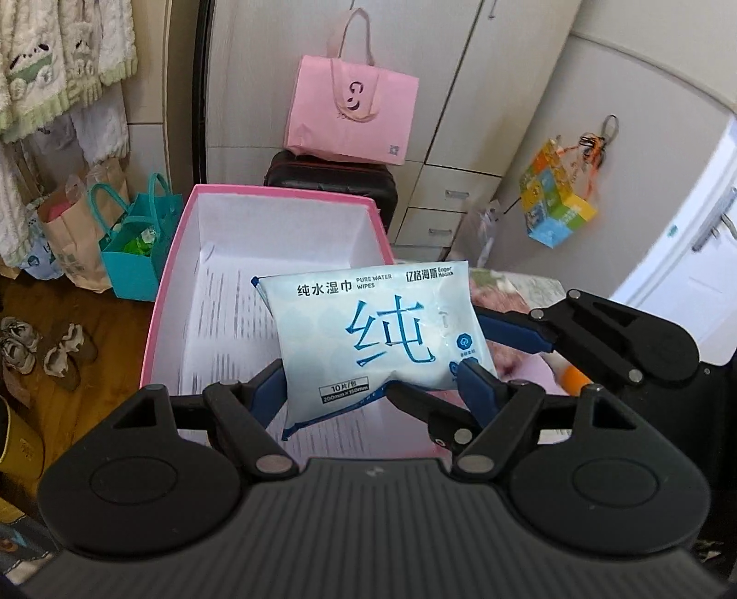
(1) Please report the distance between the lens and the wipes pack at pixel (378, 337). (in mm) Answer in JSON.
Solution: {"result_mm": 160}
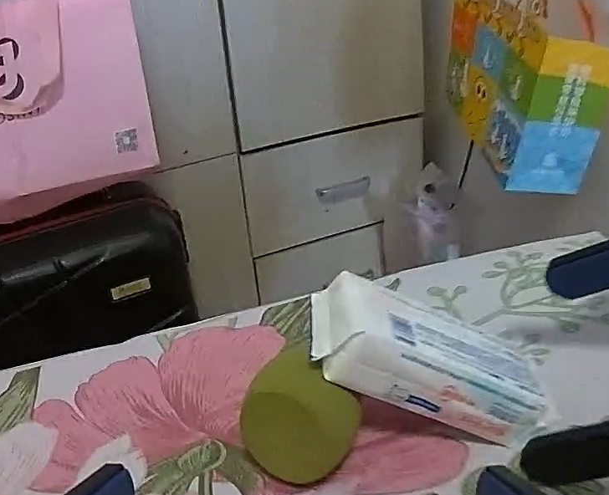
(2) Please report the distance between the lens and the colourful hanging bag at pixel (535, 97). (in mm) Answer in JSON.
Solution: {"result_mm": 630}
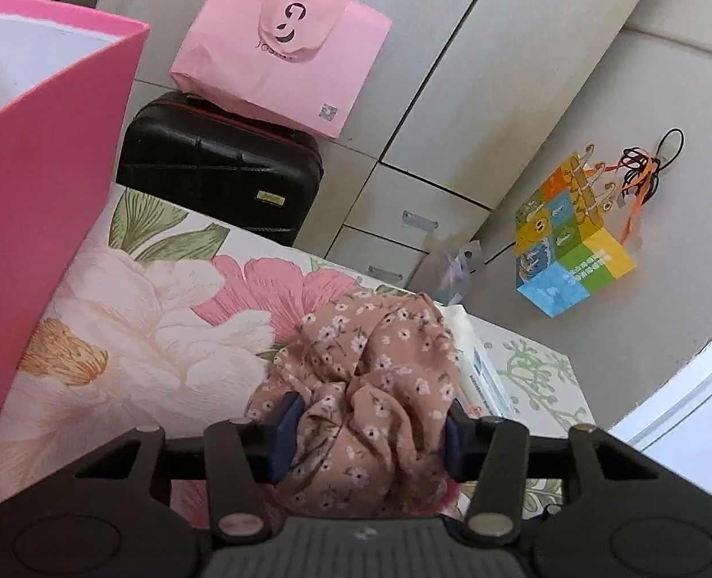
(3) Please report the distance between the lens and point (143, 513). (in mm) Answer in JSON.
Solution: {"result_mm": 58}
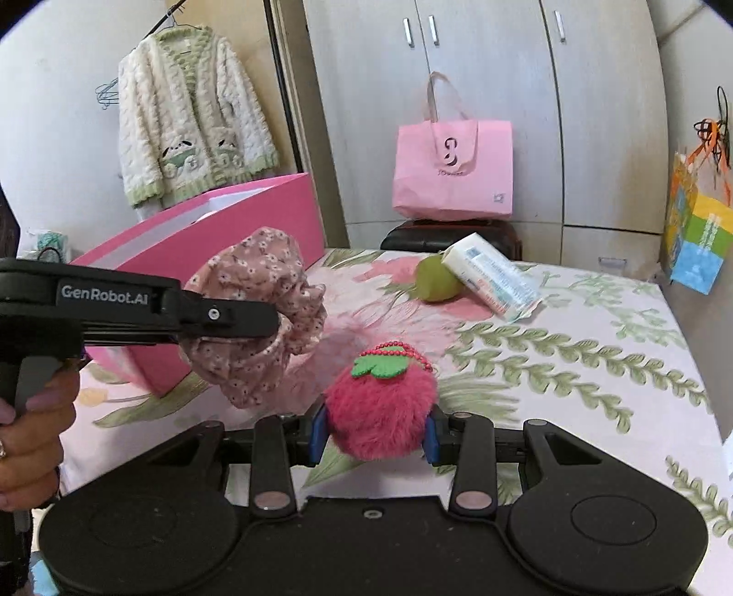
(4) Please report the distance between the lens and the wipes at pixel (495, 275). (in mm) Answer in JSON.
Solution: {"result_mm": 254}
